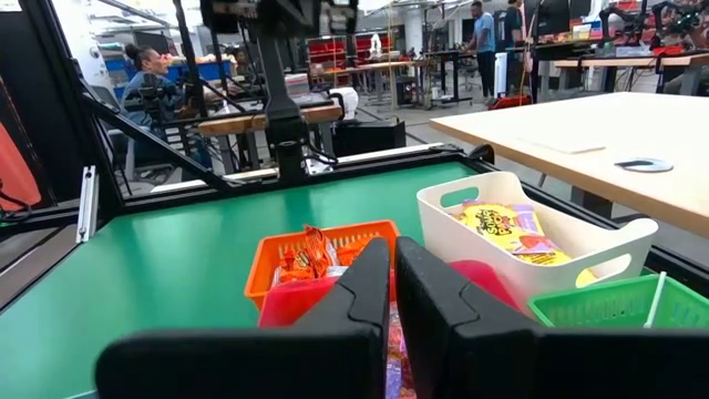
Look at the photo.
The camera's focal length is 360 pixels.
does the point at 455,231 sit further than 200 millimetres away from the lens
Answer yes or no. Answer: yes
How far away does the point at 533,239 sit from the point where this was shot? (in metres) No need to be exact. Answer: The point at 533,239 sits about 0.36 metres away.
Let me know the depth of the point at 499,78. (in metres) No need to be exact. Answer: It's about 4.11 metres away.
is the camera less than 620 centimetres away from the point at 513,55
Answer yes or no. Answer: yes
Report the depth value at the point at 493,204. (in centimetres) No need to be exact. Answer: I'd say 41 centimetres.
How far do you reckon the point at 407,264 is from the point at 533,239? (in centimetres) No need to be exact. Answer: They're about 32 centimetres apart.
